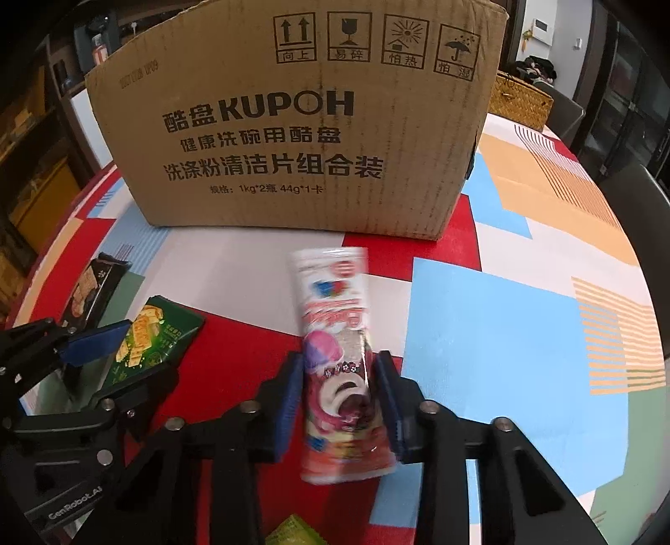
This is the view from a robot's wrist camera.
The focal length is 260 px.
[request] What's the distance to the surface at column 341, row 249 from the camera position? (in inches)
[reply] 5.9 inches
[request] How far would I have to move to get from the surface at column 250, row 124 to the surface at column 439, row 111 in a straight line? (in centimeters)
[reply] 8.9 centimeters
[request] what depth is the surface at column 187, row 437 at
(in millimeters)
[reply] 63 millimeters
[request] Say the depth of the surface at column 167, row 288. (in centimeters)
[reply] 15.2 centimeters
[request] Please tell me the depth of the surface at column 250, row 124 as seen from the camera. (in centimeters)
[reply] 10.3 centimeters
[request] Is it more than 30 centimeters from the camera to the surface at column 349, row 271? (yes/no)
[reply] no
